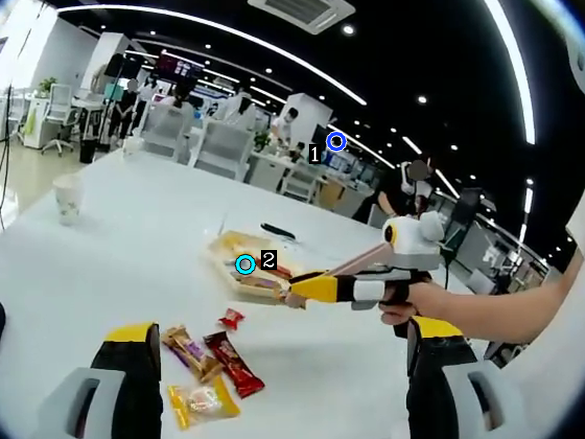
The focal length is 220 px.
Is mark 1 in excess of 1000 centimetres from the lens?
no
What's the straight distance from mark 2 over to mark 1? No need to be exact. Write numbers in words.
five hundred forty-eight centimetres
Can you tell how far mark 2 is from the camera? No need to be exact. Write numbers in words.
forty-three centimetres
